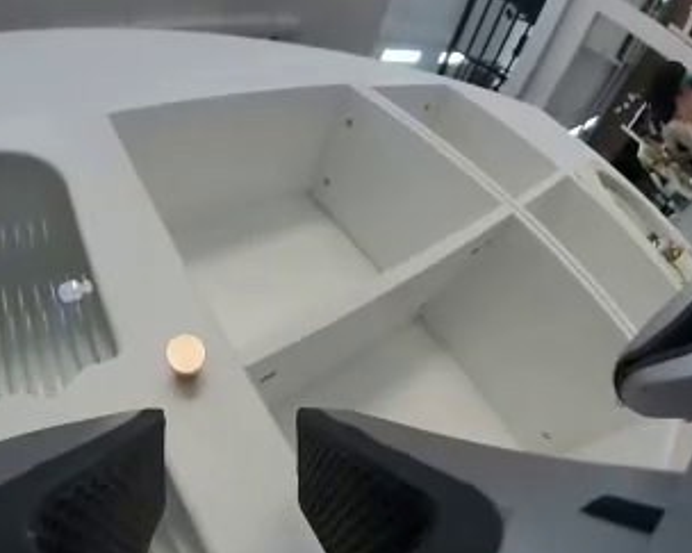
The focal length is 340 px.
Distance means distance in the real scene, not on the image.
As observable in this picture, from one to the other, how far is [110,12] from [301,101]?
424.8cm

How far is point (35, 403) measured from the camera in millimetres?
123

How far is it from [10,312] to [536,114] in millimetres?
2319

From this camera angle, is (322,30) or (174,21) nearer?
(174,21)

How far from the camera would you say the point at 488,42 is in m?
3.636

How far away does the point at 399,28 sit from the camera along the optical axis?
471.9 centimetres

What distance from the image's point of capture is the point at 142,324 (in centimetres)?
17.1

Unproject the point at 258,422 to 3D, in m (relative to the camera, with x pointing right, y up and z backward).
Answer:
(-0.042, -0.077, -0.170)

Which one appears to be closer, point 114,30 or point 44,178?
point 44,178

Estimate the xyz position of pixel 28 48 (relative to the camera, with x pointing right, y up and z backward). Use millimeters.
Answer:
(-1091, 842, -725)

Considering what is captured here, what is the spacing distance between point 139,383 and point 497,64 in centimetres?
485.2

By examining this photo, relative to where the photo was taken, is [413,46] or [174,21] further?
[413,46]

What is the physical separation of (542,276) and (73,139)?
0.541 meters

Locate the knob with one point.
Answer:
[185,351]

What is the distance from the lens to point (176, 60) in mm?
909

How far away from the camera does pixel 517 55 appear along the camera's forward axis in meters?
3.490

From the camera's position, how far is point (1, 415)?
4.36 inches

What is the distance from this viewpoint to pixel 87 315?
160 mm
